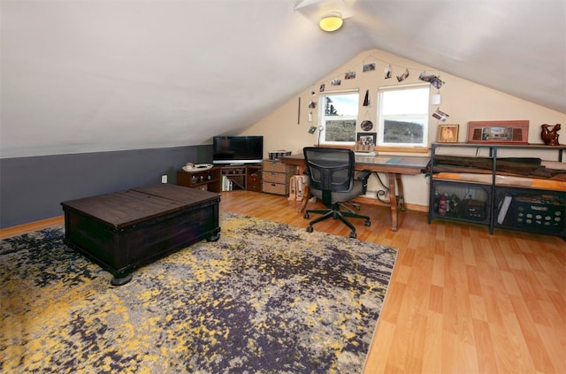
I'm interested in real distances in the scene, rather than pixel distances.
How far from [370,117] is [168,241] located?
319 centimetres

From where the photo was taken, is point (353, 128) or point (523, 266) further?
point (353, 128)

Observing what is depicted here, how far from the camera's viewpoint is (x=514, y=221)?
2.90m

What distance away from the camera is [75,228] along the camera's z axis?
2307mm

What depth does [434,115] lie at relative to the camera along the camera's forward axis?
3.62 m

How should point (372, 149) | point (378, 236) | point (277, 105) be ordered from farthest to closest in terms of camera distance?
point (277, 105) > point (372, 149) > point (378, 236)

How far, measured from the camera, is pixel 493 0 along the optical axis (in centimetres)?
153

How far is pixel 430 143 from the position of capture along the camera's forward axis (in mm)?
3709

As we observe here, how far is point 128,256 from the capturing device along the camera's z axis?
6.60 ft

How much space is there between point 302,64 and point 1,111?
2.92 m

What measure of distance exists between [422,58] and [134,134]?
357 centimetres

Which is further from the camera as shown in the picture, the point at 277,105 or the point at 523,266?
the point at 277,105

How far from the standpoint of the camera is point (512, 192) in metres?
2.89

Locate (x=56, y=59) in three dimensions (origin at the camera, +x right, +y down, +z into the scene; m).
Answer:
(-1.51, -0.85, 1.89)

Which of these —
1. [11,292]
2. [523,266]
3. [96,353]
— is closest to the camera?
[96,353]

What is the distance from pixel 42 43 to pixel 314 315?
2.33m

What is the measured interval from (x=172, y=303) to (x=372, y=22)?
296 centimetres

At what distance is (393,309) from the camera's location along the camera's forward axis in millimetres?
1764

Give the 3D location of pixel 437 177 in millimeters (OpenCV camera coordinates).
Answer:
(1738, -110, 3191)

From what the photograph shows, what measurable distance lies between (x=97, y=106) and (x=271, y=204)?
241 cm

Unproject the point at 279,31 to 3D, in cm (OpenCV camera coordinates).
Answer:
(-3, -145, 264)

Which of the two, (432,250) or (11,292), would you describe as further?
(432,250)

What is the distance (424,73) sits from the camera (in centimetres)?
360
